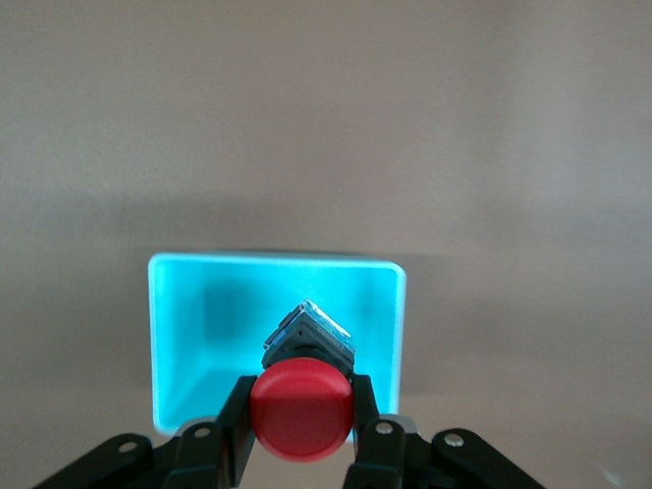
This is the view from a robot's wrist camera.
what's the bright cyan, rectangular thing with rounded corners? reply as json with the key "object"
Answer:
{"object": "bin"}
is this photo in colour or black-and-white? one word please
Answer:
colour
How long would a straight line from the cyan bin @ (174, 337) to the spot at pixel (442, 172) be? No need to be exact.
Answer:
215 mm.
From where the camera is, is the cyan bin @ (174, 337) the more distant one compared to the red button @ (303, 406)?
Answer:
Yep.
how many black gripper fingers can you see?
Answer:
there are two black gripper fingers.
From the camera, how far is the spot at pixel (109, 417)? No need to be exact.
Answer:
308 mm.
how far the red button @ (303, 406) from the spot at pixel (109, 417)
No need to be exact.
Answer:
247 mm.
